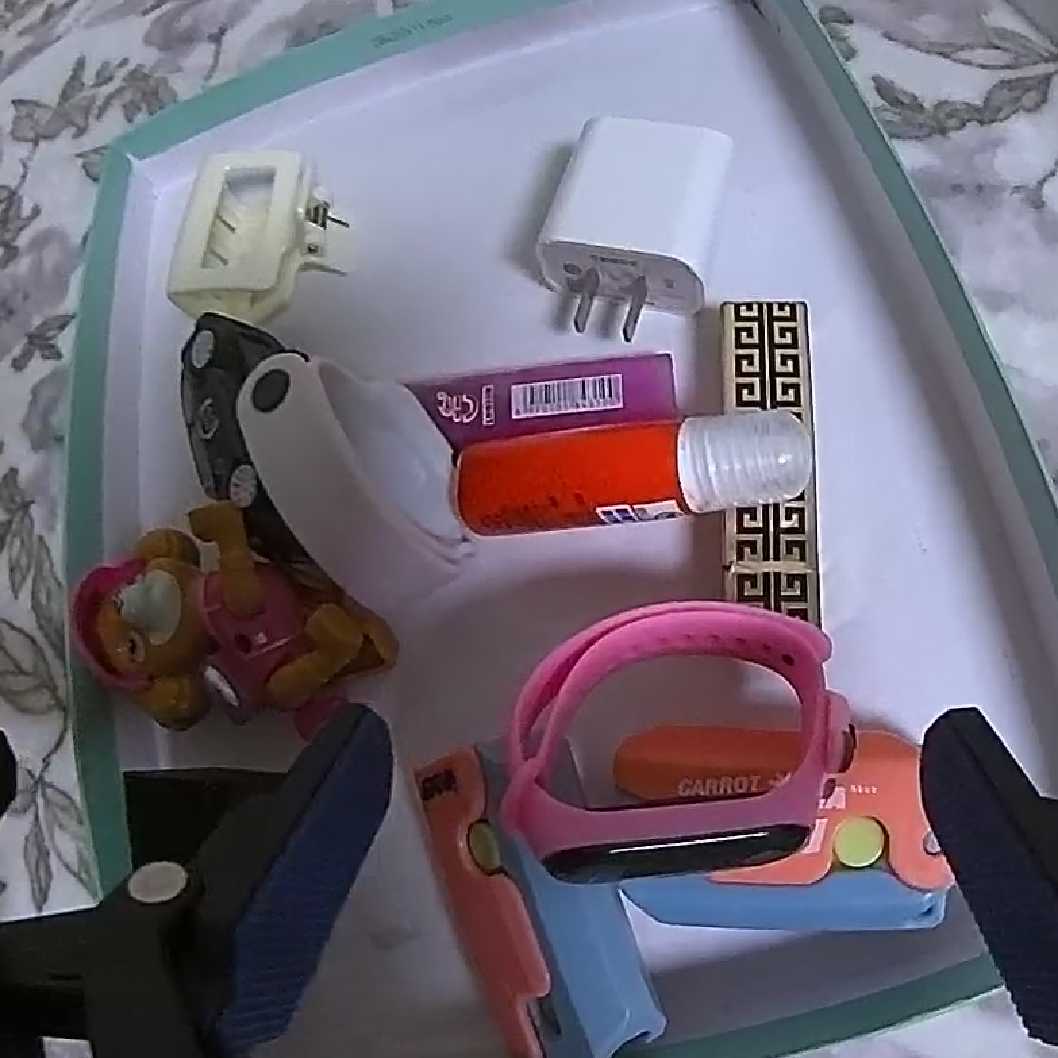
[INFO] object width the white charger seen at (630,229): 4.0 centimeters
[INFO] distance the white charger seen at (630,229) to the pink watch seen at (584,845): 13.5 centimeters
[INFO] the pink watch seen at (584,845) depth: 12.1 centimeters
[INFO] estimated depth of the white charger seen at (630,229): 18.9 centimeters
